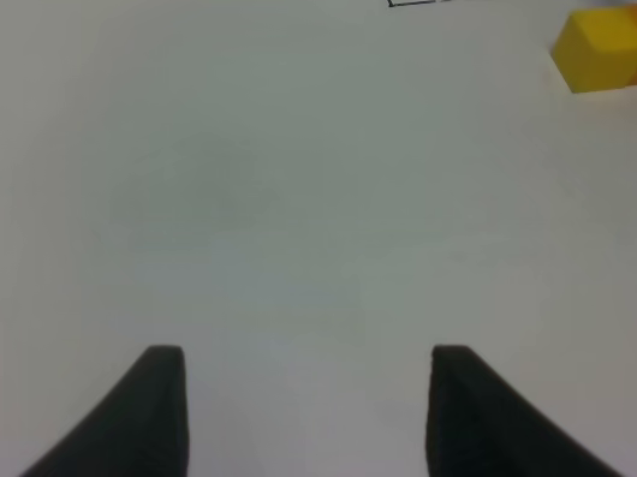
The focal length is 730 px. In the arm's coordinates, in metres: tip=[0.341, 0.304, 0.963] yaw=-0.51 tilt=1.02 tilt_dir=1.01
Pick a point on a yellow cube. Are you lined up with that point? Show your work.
Yellow cube: pixel (599, 51)
Spot straight below the gripper: below the image
Offset right in the image ≈ 0.210 m
Offset up in the image ≈ 0.299 m
Image right, in the arm's axes = (cos(yaw), sin(yaw)) = (cos(-0.51), sin(-0.51)) = (0.873, -0.488)
Image up, in the arm's axes = (-sin(yaw), cos(yaw)) = (0.488, 0.873)
Move = offset right × image right + offset up × image up = 0.210 × (0.873, -0.488) + 0.299 × (0.488, 0.873) = (0.329, 0.159) m
Target = tip + move = (0.341, 0.304) + (0.329, 0.159) = (0.670, 0.463) m
Length of the move = √(0.329² + 0.159²) = 0.365 m
Lined up (within 0.02 m)? 0.365 ≥ 0.02, so no
